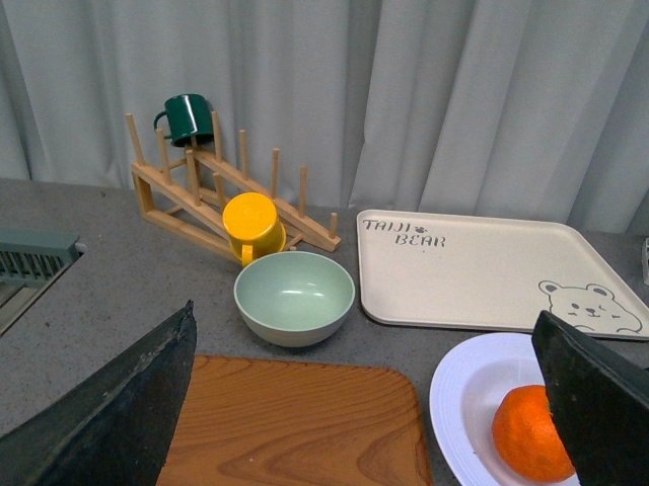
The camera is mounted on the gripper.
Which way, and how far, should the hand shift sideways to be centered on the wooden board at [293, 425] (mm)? 38 mm to the left
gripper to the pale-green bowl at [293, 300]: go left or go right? left
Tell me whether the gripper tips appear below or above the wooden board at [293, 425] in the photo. above
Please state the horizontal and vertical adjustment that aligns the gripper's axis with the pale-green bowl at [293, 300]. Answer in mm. 48 mm to the left, 247 mm down
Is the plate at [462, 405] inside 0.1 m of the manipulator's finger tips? no
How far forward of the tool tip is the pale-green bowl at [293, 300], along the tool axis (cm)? approximately 33.4 cm
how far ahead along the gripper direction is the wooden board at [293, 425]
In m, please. approximately 0.160 m
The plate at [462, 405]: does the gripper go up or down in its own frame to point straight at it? down
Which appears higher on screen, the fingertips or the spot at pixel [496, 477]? the fingertips
